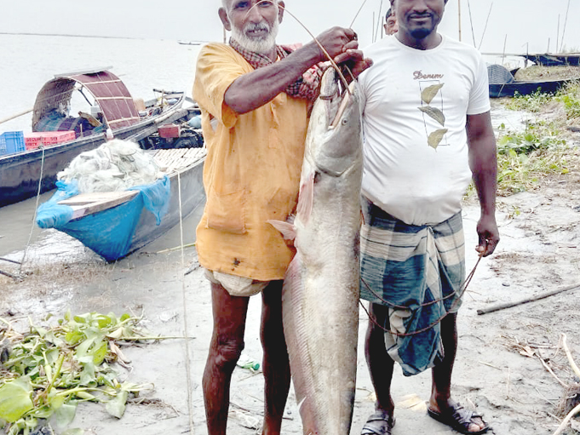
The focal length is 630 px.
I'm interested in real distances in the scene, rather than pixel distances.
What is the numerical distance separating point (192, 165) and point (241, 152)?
24.0 feet

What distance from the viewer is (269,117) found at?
2.42m

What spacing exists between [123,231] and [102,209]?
0.47m

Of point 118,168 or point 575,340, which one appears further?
point 118,168

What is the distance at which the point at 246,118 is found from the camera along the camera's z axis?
7.88 feet

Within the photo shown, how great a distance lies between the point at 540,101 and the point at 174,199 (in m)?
11.8

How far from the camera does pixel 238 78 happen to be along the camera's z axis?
85.9 inches

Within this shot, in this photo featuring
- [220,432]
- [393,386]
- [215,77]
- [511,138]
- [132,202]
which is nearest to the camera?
[215,77]

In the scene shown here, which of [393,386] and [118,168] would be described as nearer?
[393,386]

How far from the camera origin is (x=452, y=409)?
323 cm

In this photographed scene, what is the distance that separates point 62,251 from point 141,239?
5.83 ft

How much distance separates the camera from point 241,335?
8.65 ft

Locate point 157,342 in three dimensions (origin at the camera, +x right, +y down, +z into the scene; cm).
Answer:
(-94, 89, 451)

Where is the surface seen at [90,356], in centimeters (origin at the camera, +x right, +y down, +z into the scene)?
(-118, 82, 376)

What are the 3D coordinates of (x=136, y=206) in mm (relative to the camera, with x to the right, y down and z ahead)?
(-1836, -131, 7637)

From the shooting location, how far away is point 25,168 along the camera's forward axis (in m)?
11.9

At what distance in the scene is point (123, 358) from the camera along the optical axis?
4.10m

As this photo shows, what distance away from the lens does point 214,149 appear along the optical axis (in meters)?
2.46

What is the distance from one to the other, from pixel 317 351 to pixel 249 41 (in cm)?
121

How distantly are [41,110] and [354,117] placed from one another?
1315 centimetres

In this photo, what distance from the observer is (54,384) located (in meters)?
3.56

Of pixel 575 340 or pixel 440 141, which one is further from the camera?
pixel 575 340

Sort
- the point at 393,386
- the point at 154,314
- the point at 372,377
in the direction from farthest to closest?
1. the point at 154,314
2. the point at 393,386
3. the point at 372,377
